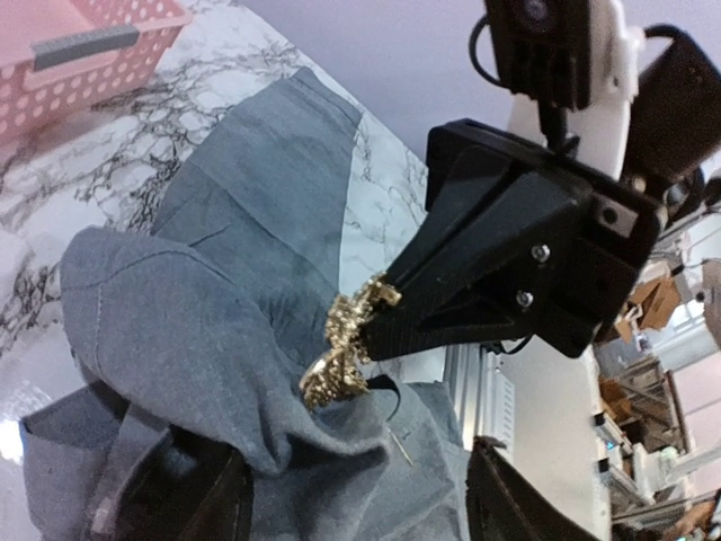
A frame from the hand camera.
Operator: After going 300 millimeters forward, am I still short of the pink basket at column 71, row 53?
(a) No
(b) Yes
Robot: (a)
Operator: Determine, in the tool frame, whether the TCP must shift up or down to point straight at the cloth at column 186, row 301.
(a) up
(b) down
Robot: (a)
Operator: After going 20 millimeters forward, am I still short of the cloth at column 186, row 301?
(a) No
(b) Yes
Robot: (b)
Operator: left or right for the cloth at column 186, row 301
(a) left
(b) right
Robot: (a)
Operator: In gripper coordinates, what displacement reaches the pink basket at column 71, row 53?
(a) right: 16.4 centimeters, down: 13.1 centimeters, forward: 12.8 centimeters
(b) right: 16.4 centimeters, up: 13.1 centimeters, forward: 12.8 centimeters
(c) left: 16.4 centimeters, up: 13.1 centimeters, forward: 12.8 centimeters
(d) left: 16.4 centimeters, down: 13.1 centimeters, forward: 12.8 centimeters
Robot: (c)
